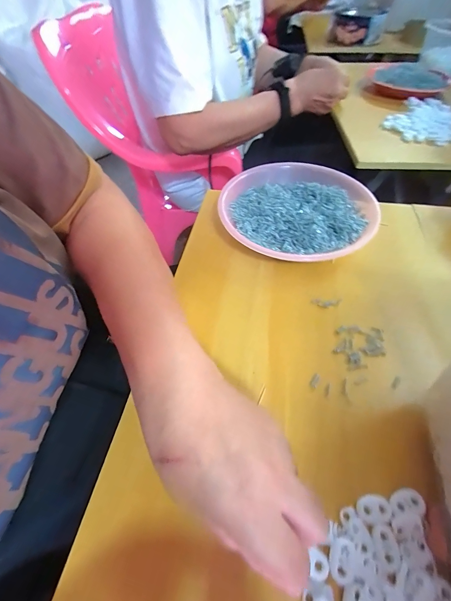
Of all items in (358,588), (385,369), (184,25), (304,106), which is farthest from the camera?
(304,106)

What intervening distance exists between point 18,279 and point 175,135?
40.9 cm

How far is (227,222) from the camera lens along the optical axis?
32.0 centimetres

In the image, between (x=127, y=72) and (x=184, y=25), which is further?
(x=127, y=72)

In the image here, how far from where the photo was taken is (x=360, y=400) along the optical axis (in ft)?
0.761

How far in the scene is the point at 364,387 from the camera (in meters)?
0.239

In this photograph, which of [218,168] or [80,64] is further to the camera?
[80,64]

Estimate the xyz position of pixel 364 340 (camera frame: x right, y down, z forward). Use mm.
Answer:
(133, 38, 263)

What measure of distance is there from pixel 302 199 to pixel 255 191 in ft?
0.212

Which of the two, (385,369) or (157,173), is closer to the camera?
(385,369)

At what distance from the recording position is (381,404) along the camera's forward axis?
0.230 metres

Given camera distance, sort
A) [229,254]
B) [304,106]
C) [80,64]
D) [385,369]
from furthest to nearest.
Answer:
[80,64]
[304,106]
[229,254]
[385,369]

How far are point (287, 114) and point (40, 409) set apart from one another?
2.138 ft

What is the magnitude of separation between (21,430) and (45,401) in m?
0.019

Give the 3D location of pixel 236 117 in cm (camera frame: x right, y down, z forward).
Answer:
(1.9, -31.6, 46.7)

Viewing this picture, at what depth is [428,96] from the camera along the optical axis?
0.603 metres

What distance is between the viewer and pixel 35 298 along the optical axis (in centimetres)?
17.3

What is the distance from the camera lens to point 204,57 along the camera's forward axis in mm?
482

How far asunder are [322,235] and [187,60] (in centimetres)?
45.0

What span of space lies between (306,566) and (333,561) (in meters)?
0.050

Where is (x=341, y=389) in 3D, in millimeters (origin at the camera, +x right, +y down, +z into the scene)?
(99, 76, 236)

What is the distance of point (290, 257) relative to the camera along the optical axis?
0.284 meters

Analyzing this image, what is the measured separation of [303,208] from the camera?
0.357 m
